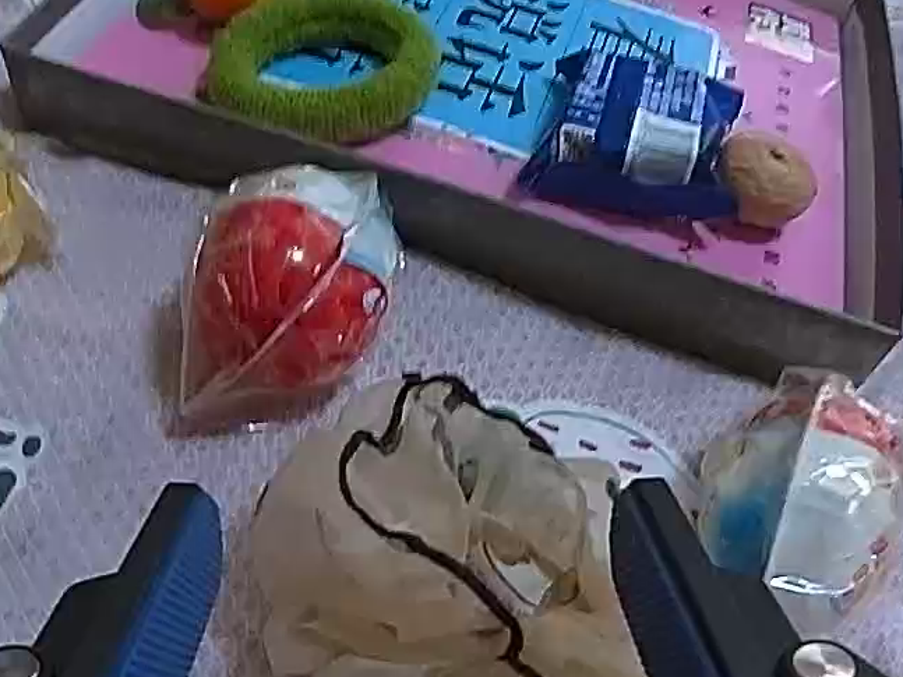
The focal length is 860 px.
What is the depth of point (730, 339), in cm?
23.5
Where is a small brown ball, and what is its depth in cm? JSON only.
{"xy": [769, 179], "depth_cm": 25.5}
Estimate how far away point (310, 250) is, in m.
0.189
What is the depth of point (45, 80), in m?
0.260
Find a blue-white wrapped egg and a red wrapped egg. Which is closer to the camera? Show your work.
Blue-white wrapped egg: pixel (808, 497), depth ≈ 16.1 cm
Red wrapped egg: pixel (285, 295), depth ≈ 18.5 cm
Depths: 16.1 < 18.5
Closer to the camera: blue-white wrapped egg
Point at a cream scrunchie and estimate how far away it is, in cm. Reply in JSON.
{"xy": [473, 602], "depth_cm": 13.4}
